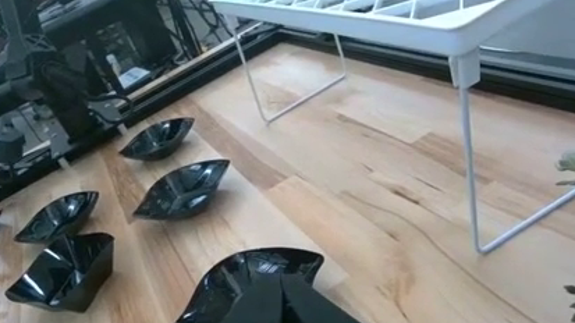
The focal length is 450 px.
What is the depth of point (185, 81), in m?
0.786
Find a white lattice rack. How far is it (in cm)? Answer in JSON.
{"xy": [425, 6], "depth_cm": 25.3}
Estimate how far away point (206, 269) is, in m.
0.389
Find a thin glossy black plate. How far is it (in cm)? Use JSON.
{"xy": [224, 283], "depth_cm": 32.6}
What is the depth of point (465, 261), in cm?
28.9
